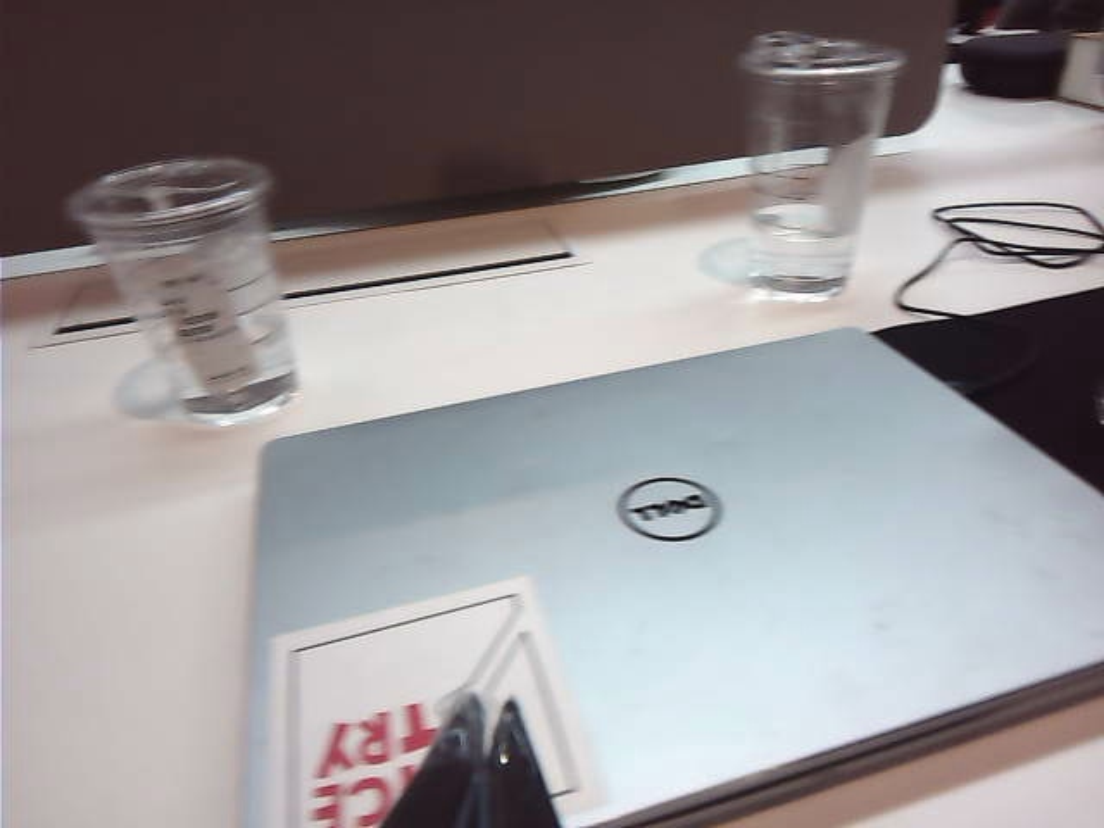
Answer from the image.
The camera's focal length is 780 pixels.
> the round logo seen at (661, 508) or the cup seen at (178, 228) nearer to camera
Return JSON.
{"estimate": "round logo"}
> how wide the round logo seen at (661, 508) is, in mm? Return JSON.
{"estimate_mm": 41}
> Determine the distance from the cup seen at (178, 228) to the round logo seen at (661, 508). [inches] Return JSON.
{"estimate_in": 10.1}
